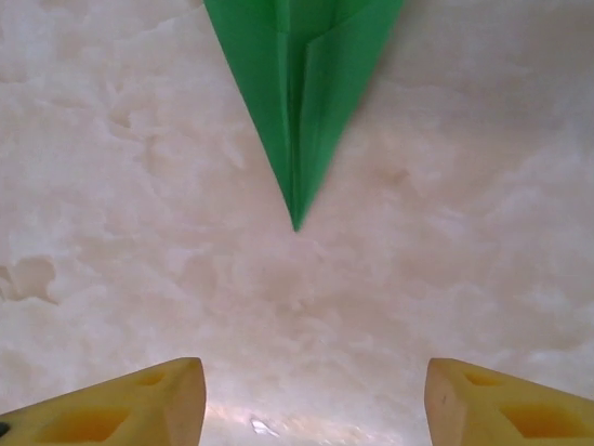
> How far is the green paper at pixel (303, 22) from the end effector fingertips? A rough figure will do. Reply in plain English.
From the fingertips, the distance to the green paper comes to 0.16 m.
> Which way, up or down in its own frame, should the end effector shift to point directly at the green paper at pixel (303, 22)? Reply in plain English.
For pointing at the green paper at pixel (303, 22), the required vertical shift in the gripper frame is up.
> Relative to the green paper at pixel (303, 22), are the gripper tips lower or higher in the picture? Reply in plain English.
In the picture, the gripper tips appear lower than the green paper at pixel (303, 22).
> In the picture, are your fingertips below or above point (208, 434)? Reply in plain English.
In the picture, the fingertips are above point (208, 434).
